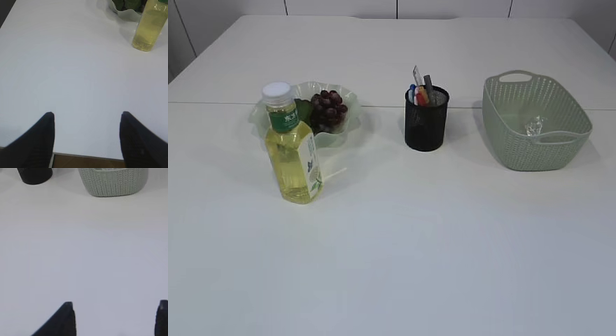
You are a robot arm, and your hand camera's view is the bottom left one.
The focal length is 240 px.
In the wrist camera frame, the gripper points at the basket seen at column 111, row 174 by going up.
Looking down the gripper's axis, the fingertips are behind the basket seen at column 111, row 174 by 0.407 m.
